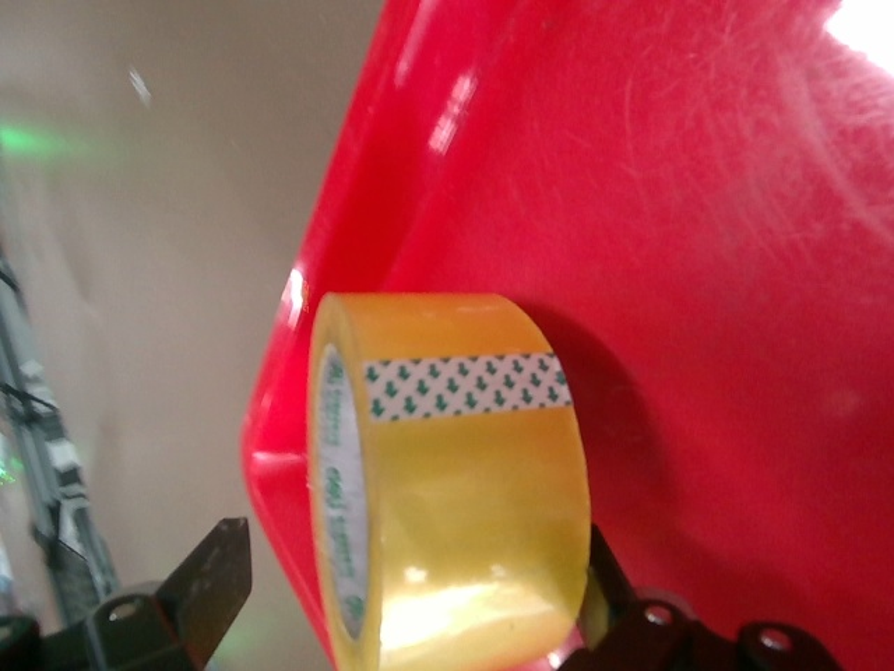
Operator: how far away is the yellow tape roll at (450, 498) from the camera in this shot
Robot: Around 11.4 centimeters.
